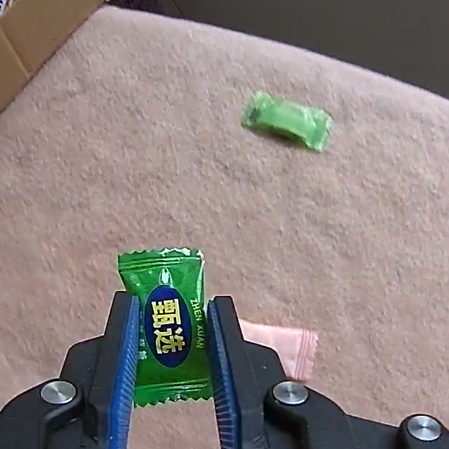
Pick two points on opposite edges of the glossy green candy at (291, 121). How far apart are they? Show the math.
Real span ≈ 4.9 cm
Edges: (247, 106), (329, 134)
Apparent span = √((329 - 247)² + (134 - 106)²) = 87 px
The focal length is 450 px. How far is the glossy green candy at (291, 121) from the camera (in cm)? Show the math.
Depth = focal length · real span / apparent span = 450 · 4.9 / 87 = 25.3 cm
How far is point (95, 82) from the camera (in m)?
0.280
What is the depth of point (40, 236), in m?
0.240
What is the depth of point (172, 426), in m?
0.182
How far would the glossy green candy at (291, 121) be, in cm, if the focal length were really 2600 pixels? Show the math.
Depth = focal length · real span / apparent span = 2600 · 4.9 / 87 = 146.4 cm
